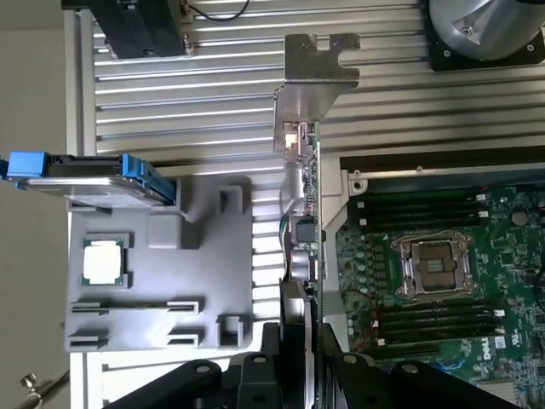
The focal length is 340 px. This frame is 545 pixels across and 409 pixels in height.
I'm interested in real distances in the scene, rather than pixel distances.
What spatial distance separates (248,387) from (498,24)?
505 mm

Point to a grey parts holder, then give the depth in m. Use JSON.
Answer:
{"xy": [162, 282], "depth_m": 0.399}

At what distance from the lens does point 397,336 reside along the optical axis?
385 millimetres

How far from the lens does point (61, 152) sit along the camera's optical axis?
4.220 feet

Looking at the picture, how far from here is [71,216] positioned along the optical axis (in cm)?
40.7

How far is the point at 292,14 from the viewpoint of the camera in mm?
460

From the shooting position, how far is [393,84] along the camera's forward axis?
1.491ft

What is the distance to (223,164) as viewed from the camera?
42.8cm

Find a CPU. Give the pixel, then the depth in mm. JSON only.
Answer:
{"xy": [106, 262], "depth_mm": 386}

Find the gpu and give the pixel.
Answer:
(305, 213)

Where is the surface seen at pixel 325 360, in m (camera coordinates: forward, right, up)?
(0.108, 0.018, -0.050)

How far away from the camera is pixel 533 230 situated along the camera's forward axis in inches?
16.14

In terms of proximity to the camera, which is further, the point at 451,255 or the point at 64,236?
the point at 64,236

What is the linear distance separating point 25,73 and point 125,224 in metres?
1.352

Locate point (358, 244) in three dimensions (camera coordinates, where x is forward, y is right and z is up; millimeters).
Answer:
(402, 104, -44)

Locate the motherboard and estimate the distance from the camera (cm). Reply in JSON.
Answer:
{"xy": [442, 273], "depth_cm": 39.7}

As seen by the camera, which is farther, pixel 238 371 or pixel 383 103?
pixel 383 103

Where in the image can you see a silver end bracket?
[318,72]

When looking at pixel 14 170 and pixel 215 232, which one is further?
pixel 215 232

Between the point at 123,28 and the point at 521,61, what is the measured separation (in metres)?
0.521

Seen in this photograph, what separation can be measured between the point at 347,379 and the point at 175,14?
43.3cm

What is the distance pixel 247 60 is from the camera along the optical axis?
44.7 centimetres
